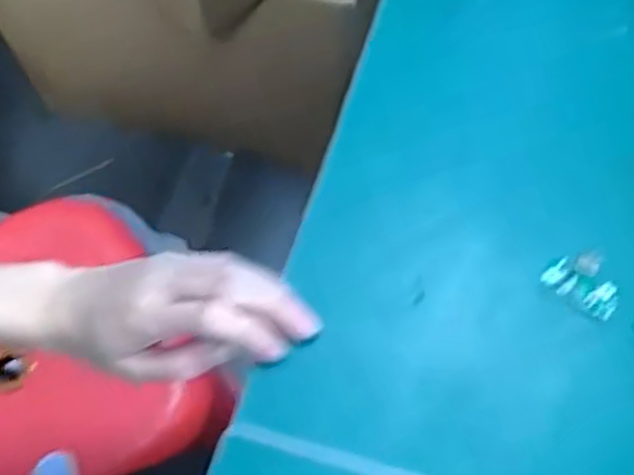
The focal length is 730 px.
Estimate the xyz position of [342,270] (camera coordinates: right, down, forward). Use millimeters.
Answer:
(15, 19, 422)

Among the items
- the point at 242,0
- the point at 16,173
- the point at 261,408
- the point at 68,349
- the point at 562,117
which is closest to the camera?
the point at 261,408

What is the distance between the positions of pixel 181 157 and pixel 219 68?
12.70 inches

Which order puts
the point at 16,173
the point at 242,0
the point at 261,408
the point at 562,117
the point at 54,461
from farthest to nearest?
the point at 16,173 > the point at 242,0 > the point at 54,461 > the point at 562,117 > the point at 261,408

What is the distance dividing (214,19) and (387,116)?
1.523 feet

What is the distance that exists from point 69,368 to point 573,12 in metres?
0.521

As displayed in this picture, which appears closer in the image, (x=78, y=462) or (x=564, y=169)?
(x=564, y=169)

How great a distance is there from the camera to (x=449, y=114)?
47.8 centimetres

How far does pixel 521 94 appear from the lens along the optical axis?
47.7 centimetres

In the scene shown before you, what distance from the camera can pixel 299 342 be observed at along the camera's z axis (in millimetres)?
386

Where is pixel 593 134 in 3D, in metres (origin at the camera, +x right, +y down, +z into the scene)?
(0.178, -0.066, 0.461)

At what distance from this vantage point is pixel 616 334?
0.388 m

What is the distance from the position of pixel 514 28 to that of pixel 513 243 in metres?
0.154

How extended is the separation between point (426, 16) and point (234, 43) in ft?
1.765

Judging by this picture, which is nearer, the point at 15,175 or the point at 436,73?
the point at 436,73

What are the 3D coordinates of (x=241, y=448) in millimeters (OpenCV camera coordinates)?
(-37, 104, 374)

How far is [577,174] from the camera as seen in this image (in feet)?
1.499

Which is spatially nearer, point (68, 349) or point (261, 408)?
point (261, 408)

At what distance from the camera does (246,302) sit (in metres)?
0.376

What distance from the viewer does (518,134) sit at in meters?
0.473

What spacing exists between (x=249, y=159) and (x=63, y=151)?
331mm

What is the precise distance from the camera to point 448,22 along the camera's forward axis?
19.26 inches

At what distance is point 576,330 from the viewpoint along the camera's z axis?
0.393 metres
